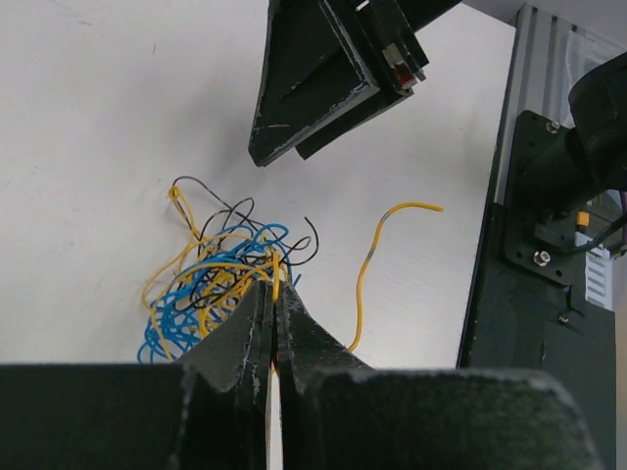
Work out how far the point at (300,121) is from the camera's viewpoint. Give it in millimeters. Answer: 216
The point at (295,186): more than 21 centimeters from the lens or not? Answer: yes
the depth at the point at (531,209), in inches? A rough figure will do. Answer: 17
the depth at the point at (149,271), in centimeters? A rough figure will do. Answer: 30
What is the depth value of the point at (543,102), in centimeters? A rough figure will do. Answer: 51
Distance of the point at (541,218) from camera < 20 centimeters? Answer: no
